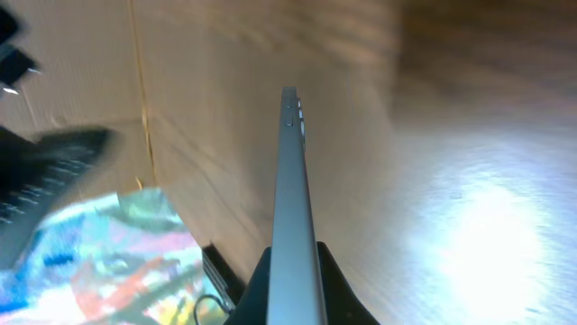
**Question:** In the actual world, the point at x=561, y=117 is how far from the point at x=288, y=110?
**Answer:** I'd say 0.121 m.

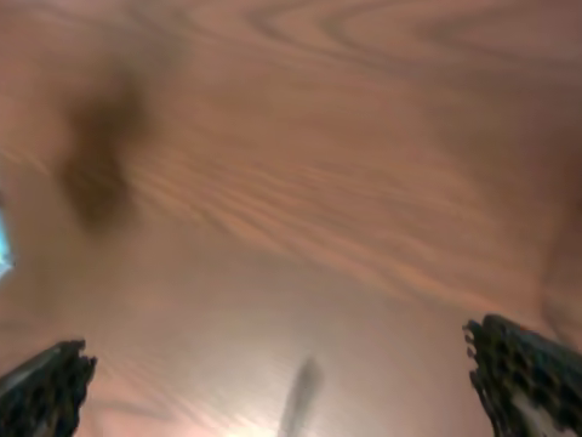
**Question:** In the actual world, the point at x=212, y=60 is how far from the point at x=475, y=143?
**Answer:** I'd say 0.295 m.

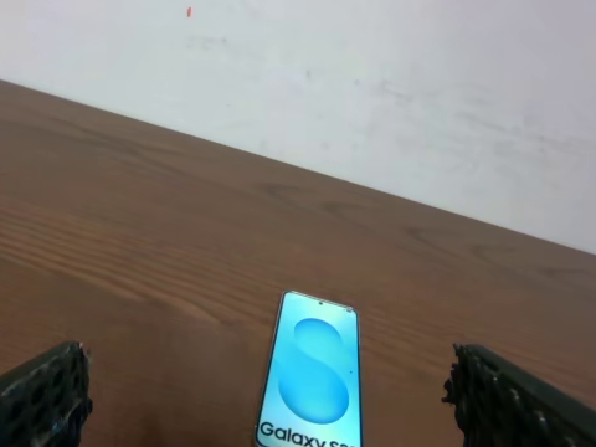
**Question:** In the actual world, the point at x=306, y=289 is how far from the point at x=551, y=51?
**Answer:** I'd say 0.449 m.

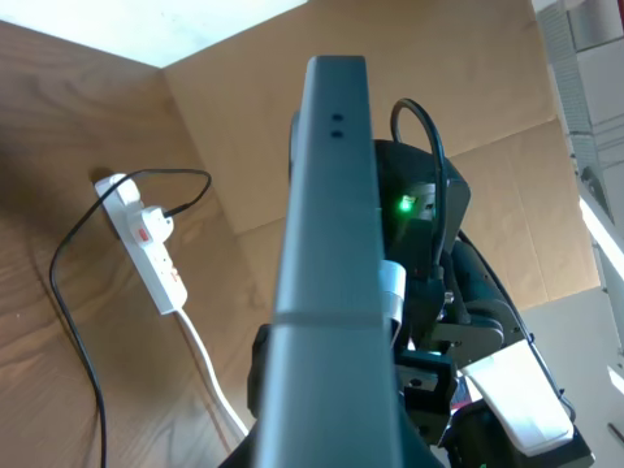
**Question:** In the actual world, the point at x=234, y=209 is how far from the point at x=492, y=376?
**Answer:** I'd say 0.810 m.

